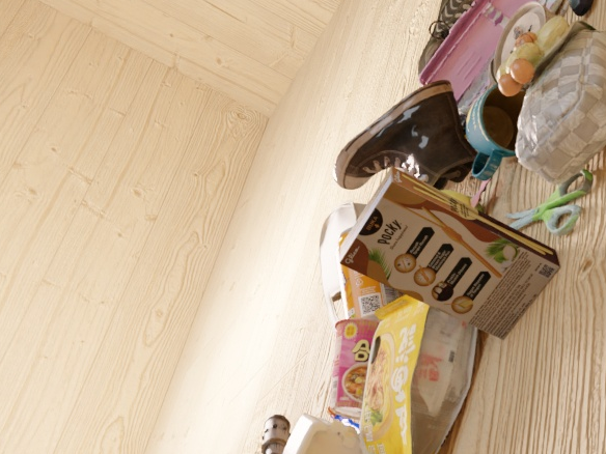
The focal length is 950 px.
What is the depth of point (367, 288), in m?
1.218
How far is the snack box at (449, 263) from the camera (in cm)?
91.9
